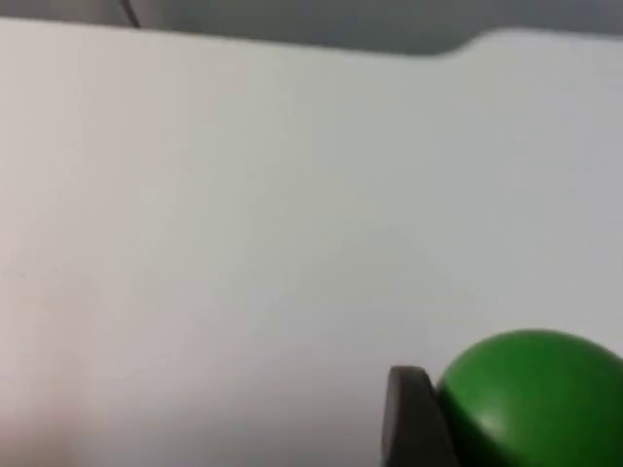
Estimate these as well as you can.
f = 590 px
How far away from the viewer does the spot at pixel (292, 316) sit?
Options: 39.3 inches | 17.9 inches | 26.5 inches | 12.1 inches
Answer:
12.1 inches
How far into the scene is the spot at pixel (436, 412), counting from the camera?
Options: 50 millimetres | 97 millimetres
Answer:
97 millimetres
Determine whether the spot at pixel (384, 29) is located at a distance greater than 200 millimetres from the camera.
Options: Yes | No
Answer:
Yes
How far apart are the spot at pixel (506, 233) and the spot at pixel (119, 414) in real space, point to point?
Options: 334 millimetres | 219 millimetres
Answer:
219 millimetres
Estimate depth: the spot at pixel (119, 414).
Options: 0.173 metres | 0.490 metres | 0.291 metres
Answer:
0.291 metres
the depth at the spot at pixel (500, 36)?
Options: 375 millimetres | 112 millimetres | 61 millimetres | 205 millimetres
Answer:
375 millimetres
